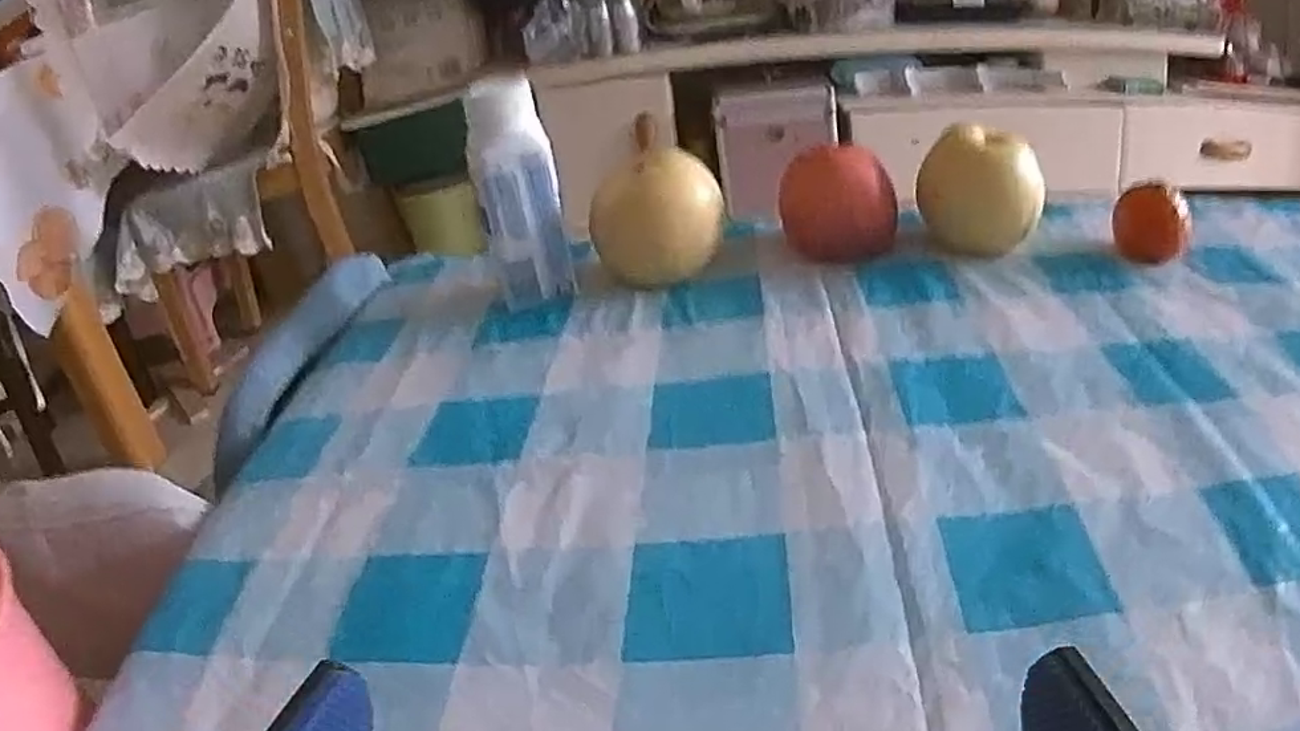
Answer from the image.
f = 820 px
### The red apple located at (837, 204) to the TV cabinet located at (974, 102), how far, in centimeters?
108.4

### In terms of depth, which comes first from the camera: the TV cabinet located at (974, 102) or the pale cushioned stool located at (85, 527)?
pale cushioned stool

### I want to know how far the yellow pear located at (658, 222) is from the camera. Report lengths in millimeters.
447

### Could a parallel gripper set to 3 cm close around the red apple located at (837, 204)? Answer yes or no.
no

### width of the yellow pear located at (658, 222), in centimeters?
8.0

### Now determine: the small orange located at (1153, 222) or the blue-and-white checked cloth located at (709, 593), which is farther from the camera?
small orange

